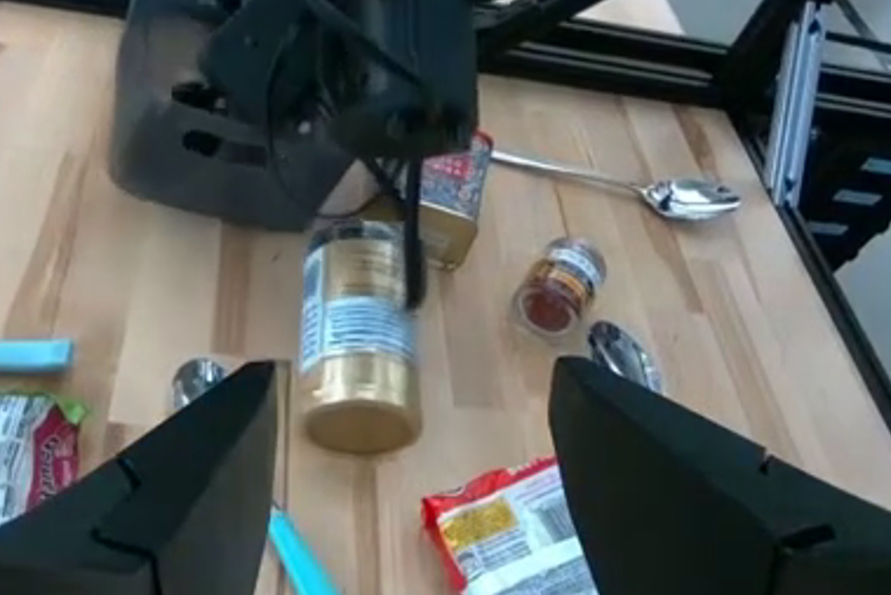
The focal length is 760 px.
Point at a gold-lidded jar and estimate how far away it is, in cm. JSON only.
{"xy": [358, 375], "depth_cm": 34.1}
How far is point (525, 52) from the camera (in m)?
0.611
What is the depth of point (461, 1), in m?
0.306
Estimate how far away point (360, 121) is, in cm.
31.3
